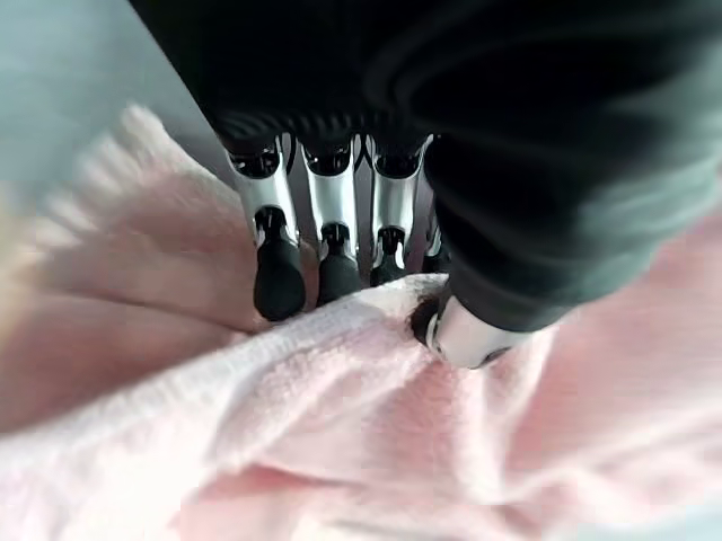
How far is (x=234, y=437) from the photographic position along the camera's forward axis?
131 mm

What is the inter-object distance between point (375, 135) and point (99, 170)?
16.6 cm

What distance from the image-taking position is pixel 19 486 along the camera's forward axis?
0.134 metres

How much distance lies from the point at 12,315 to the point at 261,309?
0.130m

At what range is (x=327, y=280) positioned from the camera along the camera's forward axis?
0.456 ft

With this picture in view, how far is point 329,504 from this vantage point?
14.5cm

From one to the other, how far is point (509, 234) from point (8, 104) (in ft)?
0.775

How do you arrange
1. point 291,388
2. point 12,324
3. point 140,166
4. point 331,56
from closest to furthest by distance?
point 331,56 → point 291,388 → point 12,324 → point 140,166

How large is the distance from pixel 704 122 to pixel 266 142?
9.1cm

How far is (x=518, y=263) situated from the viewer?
0.213 feet

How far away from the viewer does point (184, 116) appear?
0.598 feet

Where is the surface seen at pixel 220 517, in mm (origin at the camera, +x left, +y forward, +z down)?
(61, 147, 94)

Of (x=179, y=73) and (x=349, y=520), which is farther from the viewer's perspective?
(x=349, y=520)

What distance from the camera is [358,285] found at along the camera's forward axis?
13.9cm

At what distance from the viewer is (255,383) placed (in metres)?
0.126

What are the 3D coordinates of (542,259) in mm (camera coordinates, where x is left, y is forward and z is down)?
(-30, 61, -6)

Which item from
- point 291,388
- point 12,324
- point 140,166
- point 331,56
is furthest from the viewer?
point 140,166

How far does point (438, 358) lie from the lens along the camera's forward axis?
0.391ft

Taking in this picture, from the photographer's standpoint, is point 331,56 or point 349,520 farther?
point 349,520

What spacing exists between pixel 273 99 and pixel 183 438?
123 millimetres

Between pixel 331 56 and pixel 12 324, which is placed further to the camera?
pixel 12 324

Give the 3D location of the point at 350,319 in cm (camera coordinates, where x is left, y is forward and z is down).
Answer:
(0.6, 12.2, 1.0)

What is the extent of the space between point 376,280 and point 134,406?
4.08 inches
